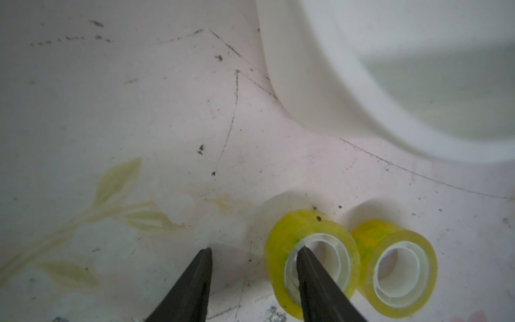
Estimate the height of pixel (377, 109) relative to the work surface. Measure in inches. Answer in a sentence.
Pixel (377, 109) is 2.6 inches above the work surface.
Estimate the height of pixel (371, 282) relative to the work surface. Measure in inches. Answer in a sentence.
Pixel (371, 282) is 0.6 inches above the work surface.
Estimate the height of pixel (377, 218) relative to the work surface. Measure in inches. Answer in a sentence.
Measured up from the work surface, pixel (377, 218) is at 0.0 inches.
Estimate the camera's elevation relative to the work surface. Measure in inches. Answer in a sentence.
The camera is 3.9 inches above the work surface.
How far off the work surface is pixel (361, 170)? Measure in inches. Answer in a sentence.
Pixel (361, 170) is 0.0 inches above the work surface.
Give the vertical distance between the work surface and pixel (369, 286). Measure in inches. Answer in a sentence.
Pixel (369, 286) is 0.6 inches above the work surface.
